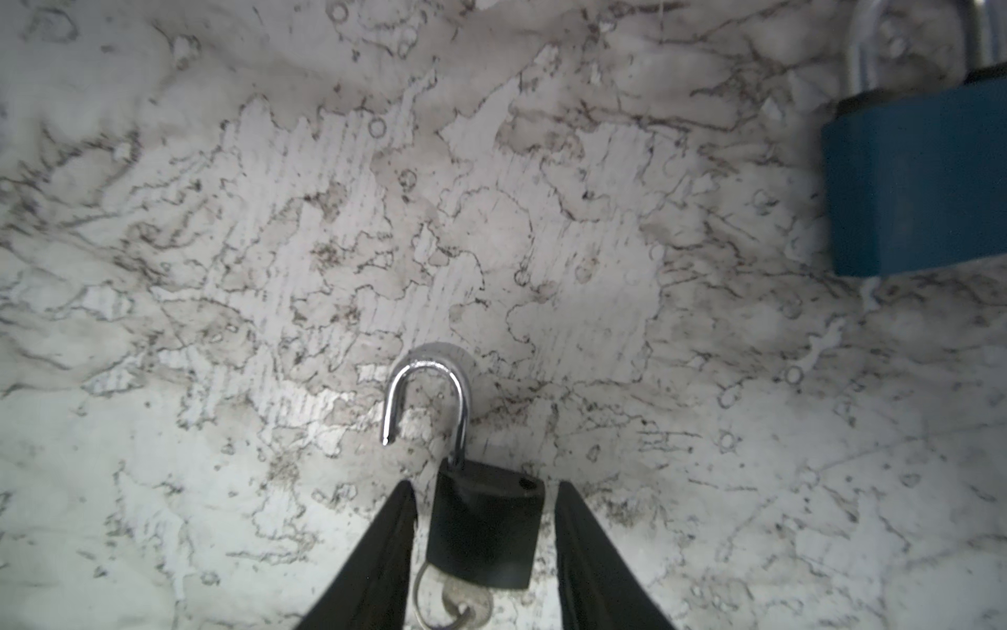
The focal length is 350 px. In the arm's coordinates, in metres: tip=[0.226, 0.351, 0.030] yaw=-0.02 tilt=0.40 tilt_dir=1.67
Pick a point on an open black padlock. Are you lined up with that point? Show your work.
Open black padlock: at (483, 524)
Spot straight below the gripper: (485, 502)
Offset right in the picture ≈ 0.000 m
Offset up in the picture ≈ -0.005 m
Picture right, in the arm's axes = (cos(yaw), sin(yaw)) = (cos(-0.02), sin(-0.02)) = (1.000, -0.020)
Picture up, in the arm's axes = (-sin(yaw), cos(yaw)) = (0.020, 1.000)
Move = offset right * picture right + offset up * picture up = 0.000 * (1.000, -0.020) + (-0.005) * (0.020, 1.000) = (0.000, -0.005) m
New position = tip + move = (0.226, 0.351) + (0.000, -0.005) = (0.226, 0.346) m
Length of the move = sqrt(0.000^2 + (-0.005)^2) = 0.005 m
Lined up (within 0.02 m)? 0.005 < 0.02, so yes
